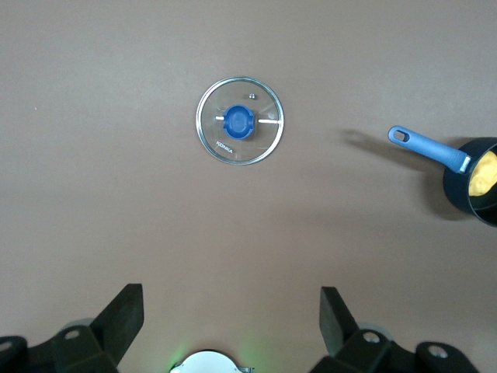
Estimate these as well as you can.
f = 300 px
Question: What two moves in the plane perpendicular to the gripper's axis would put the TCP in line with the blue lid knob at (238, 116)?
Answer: left by 1.2 cm / up by 16.0 cm

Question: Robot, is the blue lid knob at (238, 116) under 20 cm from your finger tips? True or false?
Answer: false

